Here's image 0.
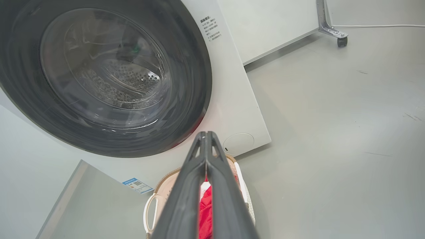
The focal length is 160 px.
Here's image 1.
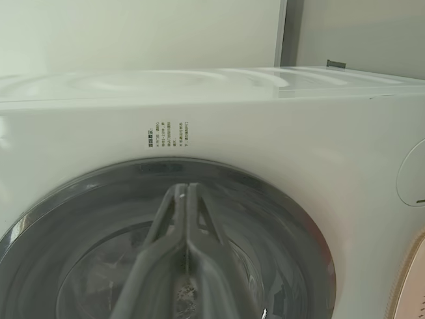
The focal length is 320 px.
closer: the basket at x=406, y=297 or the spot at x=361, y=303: the basket at x=406, y=297
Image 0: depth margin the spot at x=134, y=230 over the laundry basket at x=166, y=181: 13.2 cm
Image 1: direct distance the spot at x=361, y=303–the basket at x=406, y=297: 9.1 cm
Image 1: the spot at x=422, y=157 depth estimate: 44.9 cm
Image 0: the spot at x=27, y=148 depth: 89.8 cm
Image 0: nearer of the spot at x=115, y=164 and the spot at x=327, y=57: the spot at x=115, y=164
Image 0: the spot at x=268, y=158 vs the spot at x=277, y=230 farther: the spot at x=268, y=158
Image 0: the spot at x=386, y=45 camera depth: 69.2 cm
